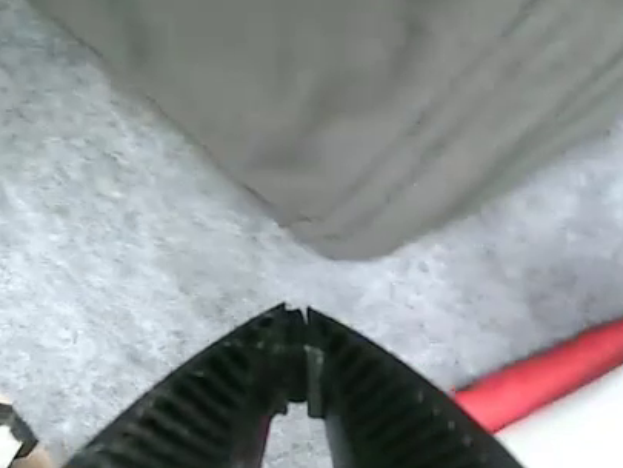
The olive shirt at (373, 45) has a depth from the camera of 16.5 centimeters.
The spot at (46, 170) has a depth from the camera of 19.4 centimeters.
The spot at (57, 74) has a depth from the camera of 17.9 centimeters.
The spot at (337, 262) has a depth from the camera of 19.7 centimeters.
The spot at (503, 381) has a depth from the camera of 20.3 centimeters.
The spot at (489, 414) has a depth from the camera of 20.0 centimeters.
